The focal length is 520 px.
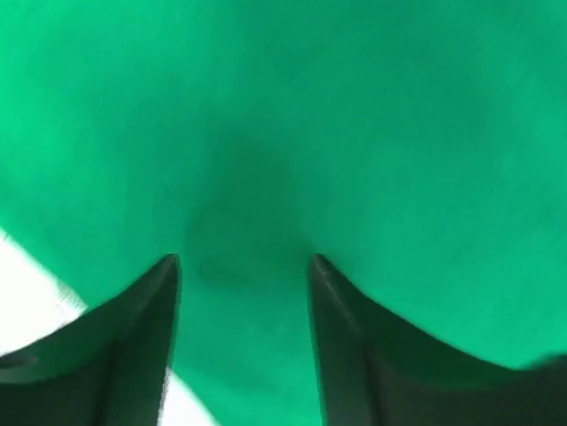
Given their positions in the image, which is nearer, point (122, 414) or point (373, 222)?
point (122, 414)

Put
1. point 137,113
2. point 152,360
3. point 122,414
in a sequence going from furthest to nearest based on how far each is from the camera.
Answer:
point 137,113, point 152,360, point 122,414

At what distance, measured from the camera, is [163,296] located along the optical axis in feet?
0.402

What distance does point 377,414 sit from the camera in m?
0.075

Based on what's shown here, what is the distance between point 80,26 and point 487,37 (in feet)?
0.327

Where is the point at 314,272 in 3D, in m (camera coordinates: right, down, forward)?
(0.008, 0.016, 0.143)

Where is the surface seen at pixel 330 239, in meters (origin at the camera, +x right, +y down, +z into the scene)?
(0.013, 0.008, 0.151)

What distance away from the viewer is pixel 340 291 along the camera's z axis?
0.372 ft

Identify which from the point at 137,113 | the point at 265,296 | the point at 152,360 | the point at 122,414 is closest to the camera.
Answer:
the point at 122,414

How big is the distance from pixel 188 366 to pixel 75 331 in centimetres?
10.2

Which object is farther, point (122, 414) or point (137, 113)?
point (137, 113)

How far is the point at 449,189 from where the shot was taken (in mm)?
140

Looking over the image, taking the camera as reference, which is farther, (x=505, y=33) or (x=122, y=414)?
(x=505, y=33)

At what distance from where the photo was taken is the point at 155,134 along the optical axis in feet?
0.458

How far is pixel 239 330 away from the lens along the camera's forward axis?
0.172 metres

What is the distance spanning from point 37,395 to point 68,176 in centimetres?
10.9

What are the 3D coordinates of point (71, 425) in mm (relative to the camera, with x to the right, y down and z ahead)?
(-26, 26, 62)

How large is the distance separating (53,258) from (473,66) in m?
0.137

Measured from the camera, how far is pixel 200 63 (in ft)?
0.424

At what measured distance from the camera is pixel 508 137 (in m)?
0.131

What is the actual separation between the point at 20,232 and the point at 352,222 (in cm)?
10.5

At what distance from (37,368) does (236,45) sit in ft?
0.292

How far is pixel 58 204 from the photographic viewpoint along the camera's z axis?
0.507 feet
